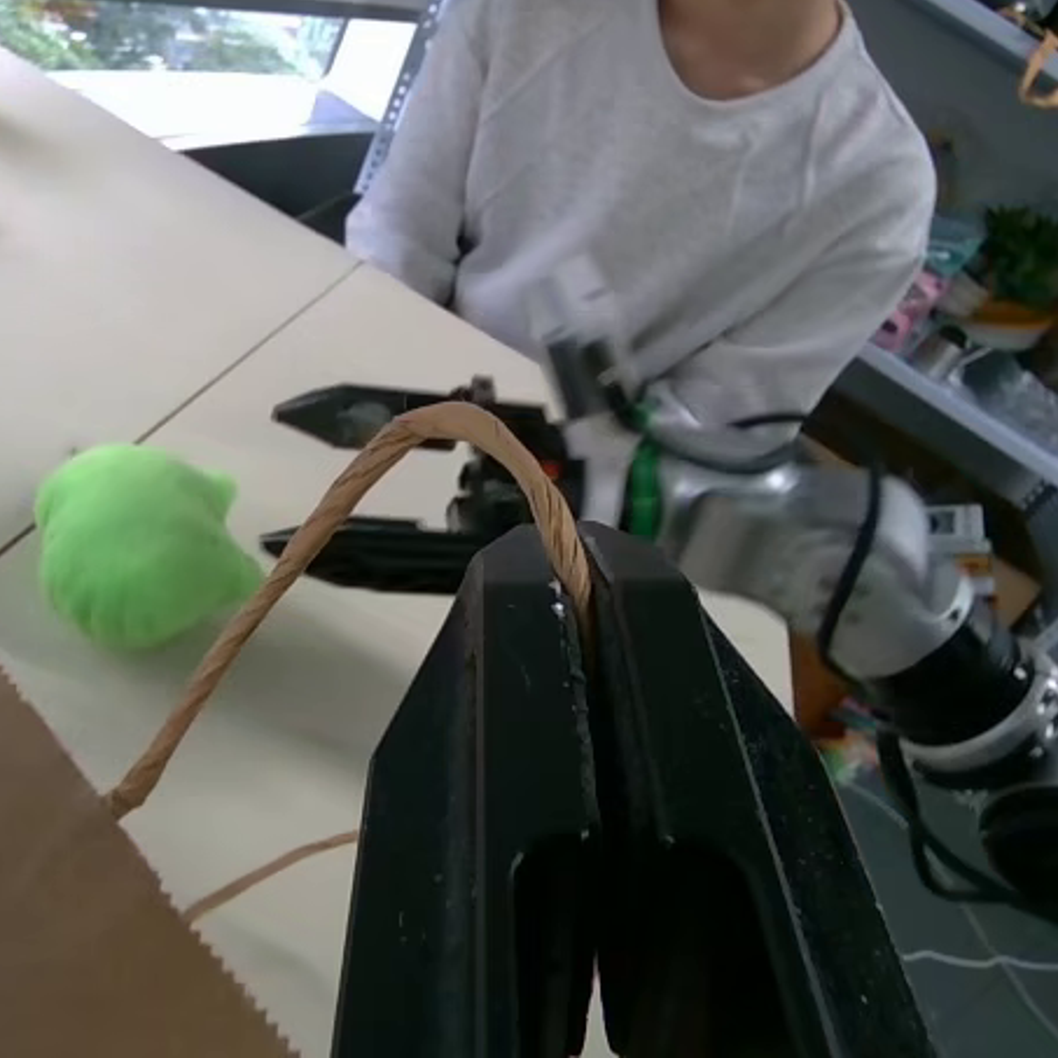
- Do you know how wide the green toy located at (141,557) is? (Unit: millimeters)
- 72 mm
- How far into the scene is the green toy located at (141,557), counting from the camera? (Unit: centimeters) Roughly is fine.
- 33 cm
